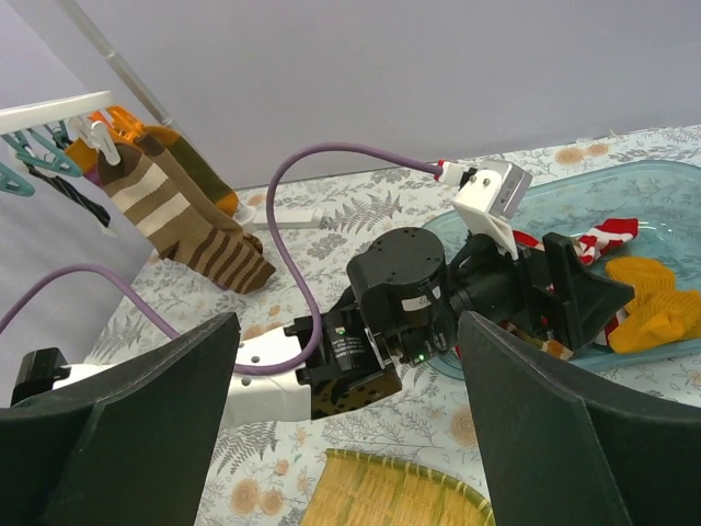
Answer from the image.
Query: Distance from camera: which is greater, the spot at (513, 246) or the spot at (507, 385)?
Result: The spot at (513, 246) is the more distant one.
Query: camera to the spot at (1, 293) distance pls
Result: That's 73.8cm.
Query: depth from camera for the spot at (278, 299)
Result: 71.7cm, roughly.
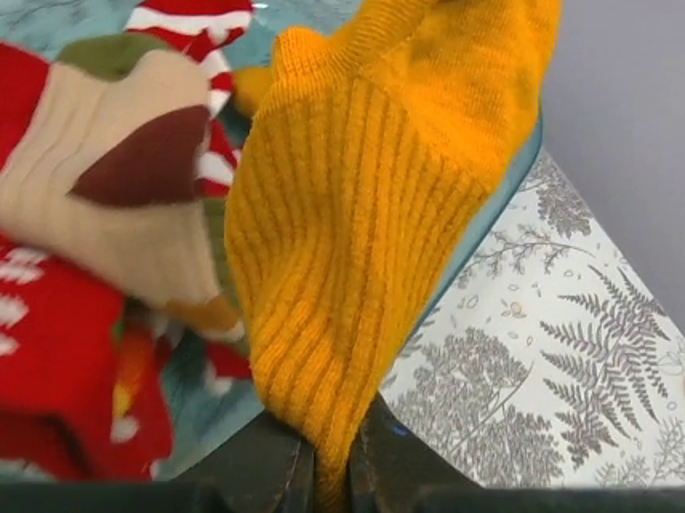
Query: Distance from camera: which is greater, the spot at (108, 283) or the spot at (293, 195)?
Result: The spot at (108, 283) is the more distant one.
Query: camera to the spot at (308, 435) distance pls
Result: That's 9.4cm.
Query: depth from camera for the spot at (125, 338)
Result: 22.6cm, roughly.
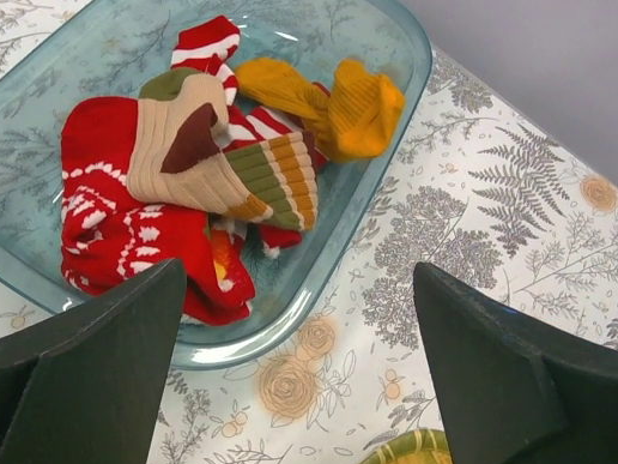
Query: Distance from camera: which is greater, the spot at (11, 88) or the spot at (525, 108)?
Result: The spot at (525, 108) is the more distant one.
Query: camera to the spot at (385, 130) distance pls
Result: That's 32.8cm.
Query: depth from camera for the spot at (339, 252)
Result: 29.9cm, roughly.
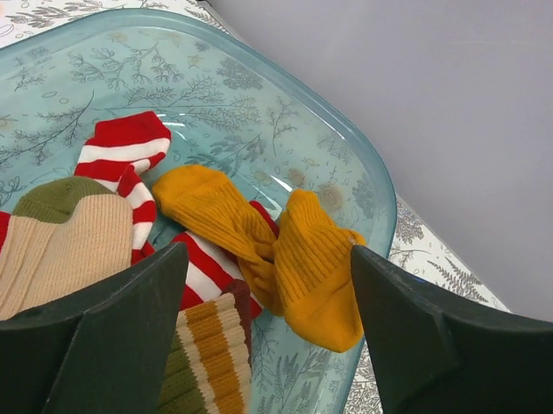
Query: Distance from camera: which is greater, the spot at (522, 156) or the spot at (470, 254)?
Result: The spot at (470, 254) is the more distant one.
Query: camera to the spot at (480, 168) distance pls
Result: That's 34.4cm.
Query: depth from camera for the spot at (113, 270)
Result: 16.3cm, roughly.
